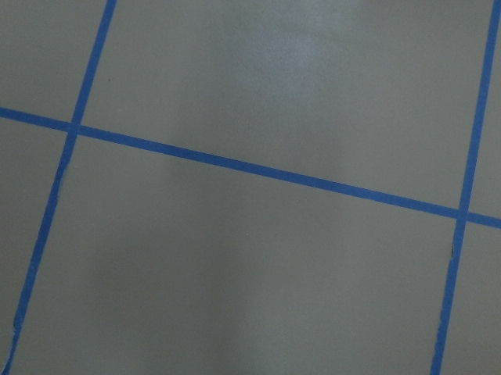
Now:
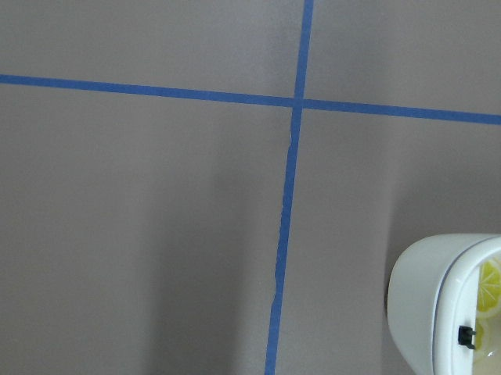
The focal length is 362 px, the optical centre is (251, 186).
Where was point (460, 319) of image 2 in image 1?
out of view
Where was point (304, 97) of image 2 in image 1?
[469, 210]
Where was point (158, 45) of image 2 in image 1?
[321, 132]
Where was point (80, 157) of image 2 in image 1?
[227, 244]
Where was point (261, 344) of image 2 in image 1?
out of view
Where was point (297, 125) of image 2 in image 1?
[460, 238]
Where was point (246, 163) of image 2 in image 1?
[406, 273]
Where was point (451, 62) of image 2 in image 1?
out of view
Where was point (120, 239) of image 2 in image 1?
[266, 341]
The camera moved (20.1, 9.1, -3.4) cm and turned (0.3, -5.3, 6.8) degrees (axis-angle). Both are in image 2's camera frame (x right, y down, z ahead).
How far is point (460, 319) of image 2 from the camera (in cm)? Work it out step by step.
Same point in image 1: out of view, so can't triangulate
Depth by eye ~ 22.4 cm
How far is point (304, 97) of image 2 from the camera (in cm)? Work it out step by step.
Same point in image 1: (469, 210)
Lens distortion: small
With the camera's turn undone = (469, 210) rotated by (-0.3, 5.3, -6.8) degrees = (519, 184)
Parallax in x = 519 - 304 = 215 px
Pixels from centre = 519 - 251 = 268 px
Depth = (focal length * move right - pixels from centre * move ahead) / parallax = (362 * 20.1 - 268 * (-3.4)) / 215 = (7276.2 - (-911.2)) / 215 = 8187.4 / 215 = 38.1 cm
